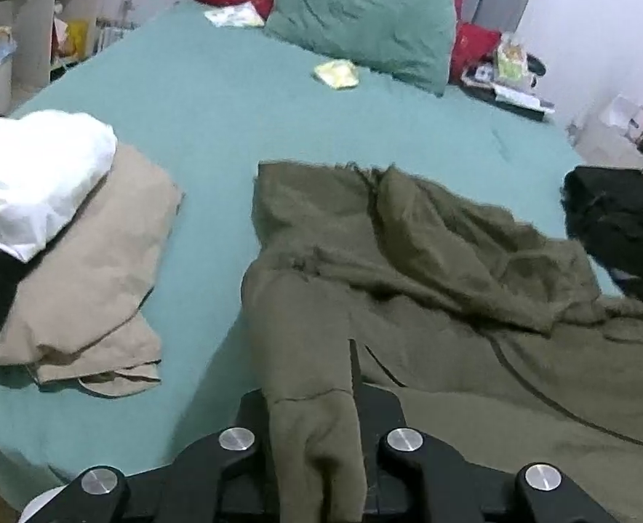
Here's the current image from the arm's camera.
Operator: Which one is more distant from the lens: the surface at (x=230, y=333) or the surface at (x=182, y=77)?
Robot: the surface at (x=182, y=77)
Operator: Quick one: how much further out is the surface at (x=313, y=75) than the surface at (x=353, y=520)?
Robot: 105.1 centimetres
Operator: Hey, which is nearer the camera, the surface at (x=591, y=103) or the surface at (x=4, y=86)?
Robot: the surface at (x=4, y=86)
